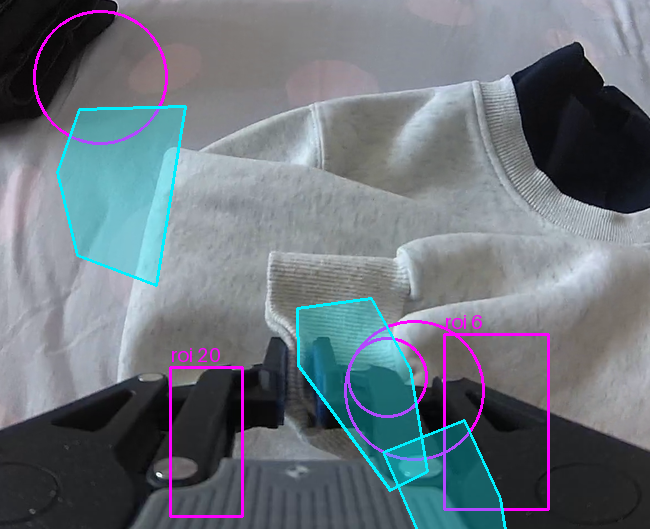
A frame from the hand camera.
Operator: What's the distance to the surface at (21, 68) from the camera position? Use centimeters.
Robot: 25.5
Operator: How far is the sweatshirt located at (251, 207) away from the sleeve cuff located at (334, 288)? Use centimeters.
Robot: 7.5
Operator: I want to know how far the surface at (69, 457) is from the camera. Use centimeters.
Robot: 5.2
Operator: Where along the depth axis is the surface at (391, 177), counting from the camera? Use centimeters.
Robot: 22.1
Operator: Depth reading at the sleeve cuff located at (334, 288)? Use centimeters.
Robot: 14.7
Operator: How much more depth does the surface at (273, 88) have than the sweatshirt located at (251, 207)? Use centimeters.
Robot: 9.1
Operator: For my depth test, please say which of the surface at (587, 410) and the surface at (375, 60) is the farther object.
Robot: surface at (375, 60)
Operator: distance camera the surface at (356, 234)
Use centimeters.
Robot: 19.6
